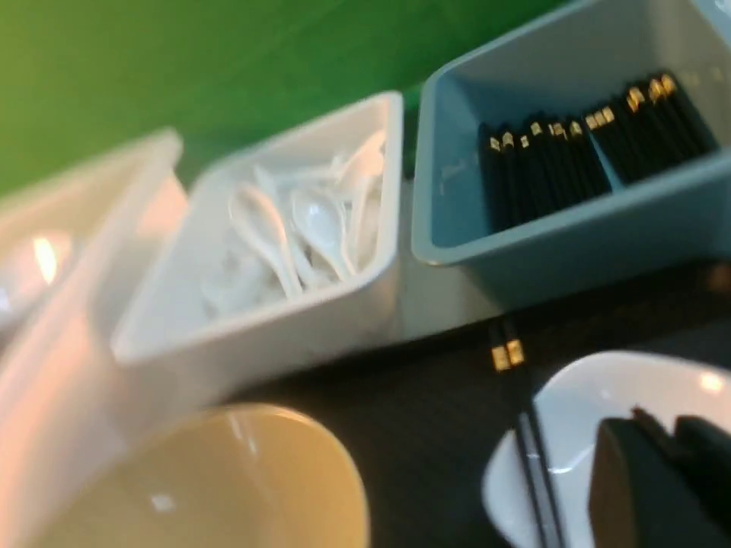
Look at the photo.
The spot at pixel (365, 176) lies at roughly 57.7cm from the camera.
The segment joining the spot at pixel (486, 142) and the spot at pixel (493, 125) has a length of 3.1cm.
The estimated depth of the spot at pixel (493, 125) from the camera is 65.0cm.
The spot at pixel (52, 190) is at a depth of 76.2cm.
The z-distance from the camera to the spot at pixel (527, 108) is 64.1cm.
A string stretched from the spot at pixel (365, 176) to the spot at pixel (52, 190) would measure 38.2cm.
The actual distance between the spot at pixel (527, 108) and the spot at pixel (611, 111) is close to 8.4cm.
